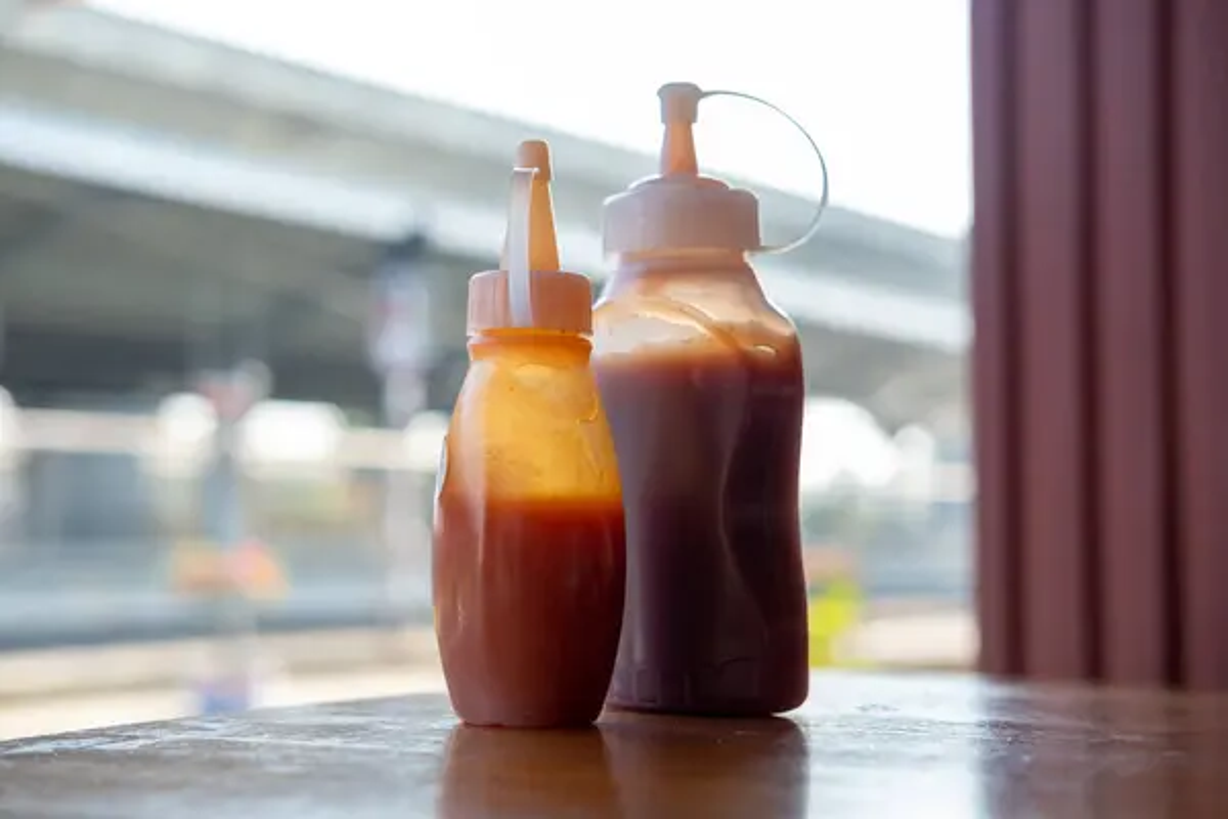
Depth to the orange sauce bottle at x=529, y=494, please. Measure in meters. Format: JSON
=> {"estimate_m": 0.727}
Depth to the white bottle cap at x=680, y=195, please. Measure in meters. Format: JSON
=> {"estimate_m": 0.789}
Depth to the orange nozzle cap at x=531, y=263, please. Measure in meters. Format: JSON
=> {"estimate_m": 0.748}
